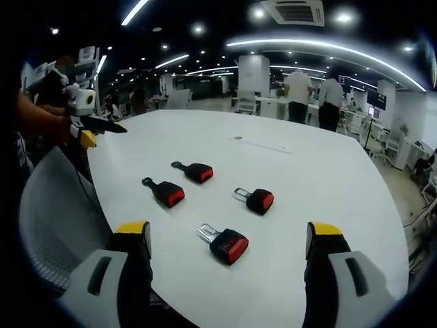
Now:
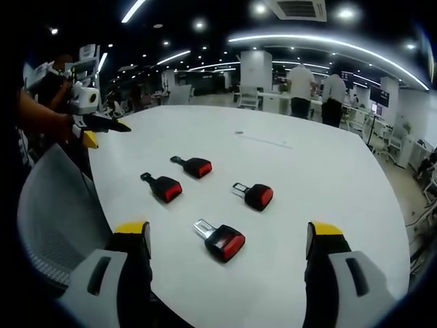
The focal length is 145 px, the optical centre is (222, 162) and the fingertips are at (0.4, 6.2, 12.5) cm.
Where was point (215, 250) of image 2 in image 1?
[220, 253]
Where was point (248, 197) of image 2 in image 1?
[249, 202]
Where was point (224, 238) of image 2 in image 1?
[229, 241]
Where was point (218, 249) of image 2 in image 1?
[223, 252]
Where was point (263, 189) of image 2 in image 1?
[264, 194]
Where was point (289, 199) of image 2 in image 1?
[289, 202]
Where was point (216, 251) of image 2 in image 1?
[220, 254]
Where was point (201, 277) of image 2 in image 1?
[206, 279]
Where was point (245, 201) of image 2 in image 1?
[247, 206]
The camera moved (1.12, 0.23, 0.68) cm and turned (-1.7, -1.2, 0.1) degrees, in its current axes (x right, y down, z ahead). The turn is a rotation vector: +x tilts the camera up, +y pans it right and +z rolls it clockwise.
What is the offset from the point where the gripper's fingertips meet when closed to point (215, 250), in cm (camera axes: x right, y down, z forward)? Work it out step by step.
Match in image 1: (220, 253)
Lens distortion: too large to triangulate
Estimated depth ≈ 18.2 cm
Right of the camera ≈ -1.0 cm
Down from the camera ≈ 12.8 cm
From the fingertips = (right, down, depth) − fingertips = (-1.0, 12.8, 18.2) − (0.4, 6.2, 12.5) = (-1.4, 6.6, 5.7) cm
Would closing now pinch that exact spot? no
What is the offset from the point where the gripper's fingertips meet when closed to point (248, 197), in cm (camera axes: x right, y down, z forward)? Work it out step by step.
Match in image 1: (249, 202)
Lens distortion: small
Corrected for the turn = (249, 202) rotated by (1.7, 1.2, -0.1) degrees = (252, 198)
Parallax in x = 252 − 248 = 4 px, too small to triangulate
Estimated depth ≈ 28.1 cm
Right of the camera ≈ 5.1 cm
Down from the camera ≈ 7.1 cm
From the fingertips = (right, down, depth) − fingertips = (5.1, 7.1, 28.1) − (0.4, 6.2, 12.5) = (4.7, 0.9, 15.6) cm
Would closing now pinch that exact spot? no
